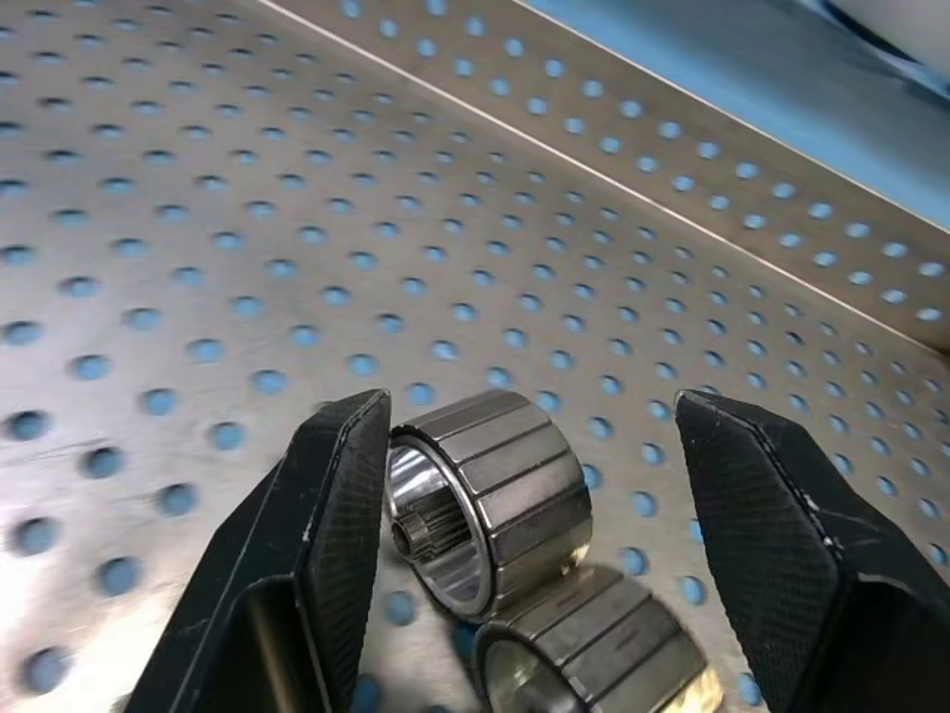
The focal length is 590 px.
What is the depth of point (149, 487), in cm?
11.0
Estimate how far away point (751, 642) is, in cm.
7.5
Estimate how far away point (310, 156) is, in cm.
17.5
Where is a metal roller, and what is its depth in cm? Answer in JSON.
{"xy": [486, 490], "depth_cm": 9.1}
